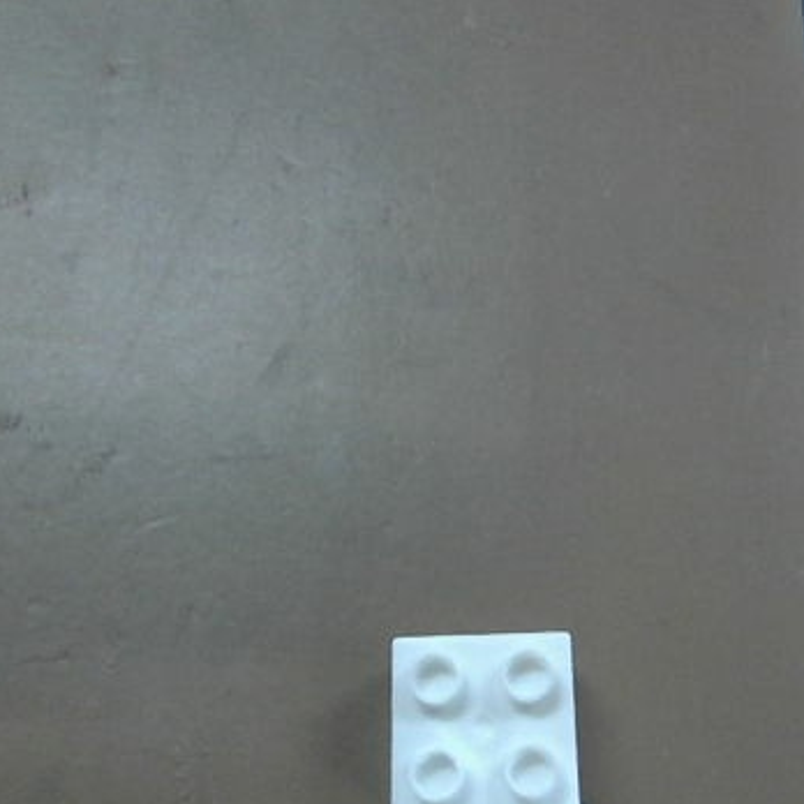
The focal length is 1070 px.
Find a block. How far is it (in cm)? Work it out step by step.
Position in the image: (479, 703)
Endpoints: (393, 733), (573, 727)
Span in pixels = sqrt((573 - 393)**2 + (733 - 727)**2) = 180 px
Actual span ~ 3.0 cm
Distance = focal length * actual span / span in pixels = 1070 * 3.0 / 180 = 17.8 cm
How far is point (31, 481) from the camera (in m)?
0.21
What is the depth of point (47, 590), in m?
0.21
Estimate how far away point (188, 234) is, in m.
0.23
